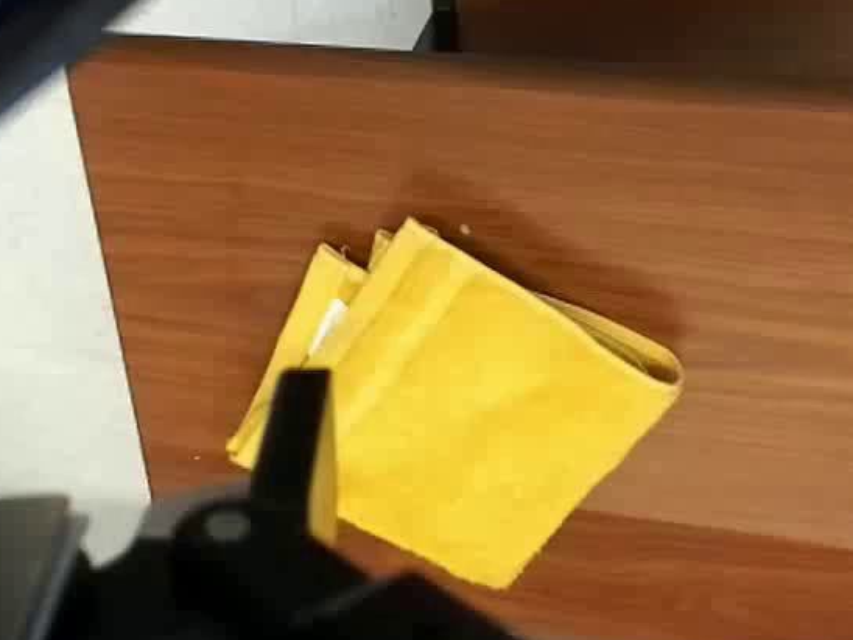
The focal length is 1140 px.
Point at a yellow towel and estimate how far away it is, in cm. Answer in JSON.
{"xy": [501, 393], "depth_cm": 55.4}
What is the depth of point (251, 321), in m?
0.592
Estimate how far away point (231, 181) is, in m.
0.547
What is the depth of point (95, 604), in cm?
10.9
